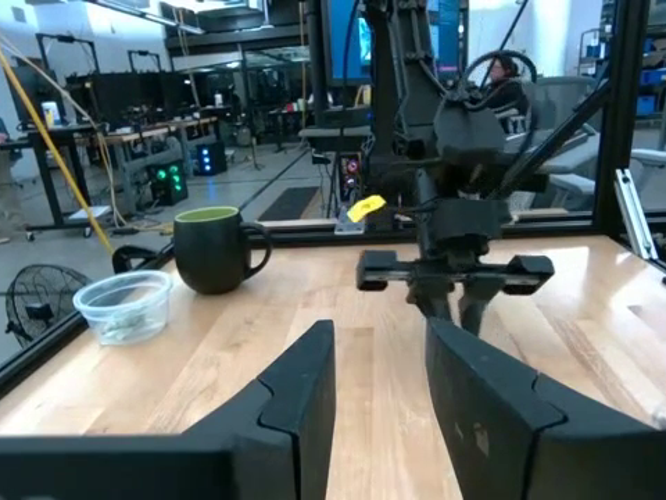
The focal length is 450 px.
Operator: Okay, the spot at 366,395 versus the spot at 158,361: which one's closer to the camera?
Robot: The spot at 366,395.
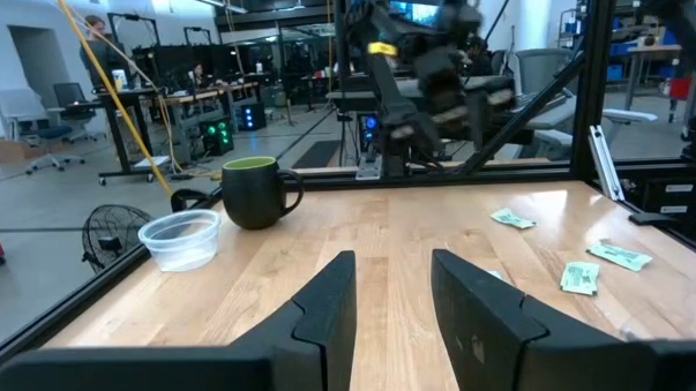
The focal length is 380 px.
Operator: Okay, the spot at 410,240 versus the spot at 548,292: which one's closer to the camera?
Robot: The spot at 548,292.
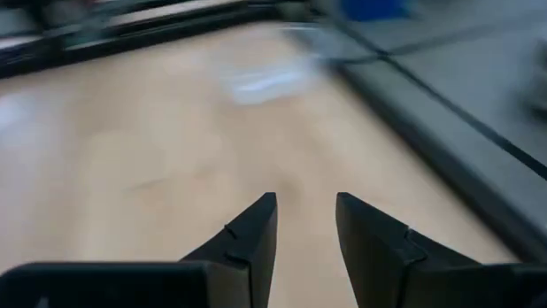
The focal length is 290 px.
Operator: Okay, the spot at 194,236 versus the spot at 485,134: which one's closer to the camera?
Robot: The spot at 194,236.
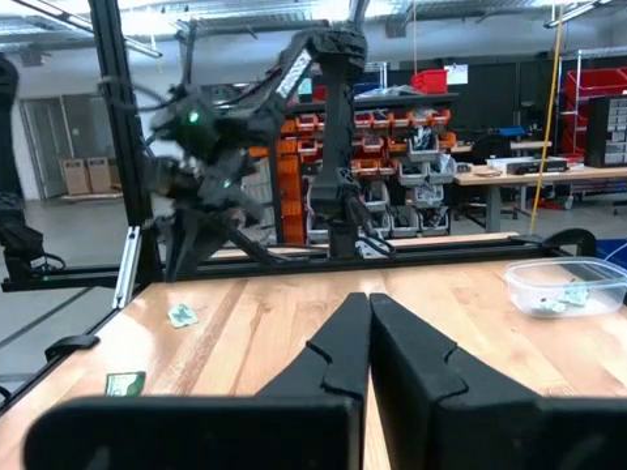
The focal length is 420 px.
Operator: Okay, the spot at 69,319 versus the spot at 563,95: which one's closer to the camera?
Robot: The spot at 69,319.
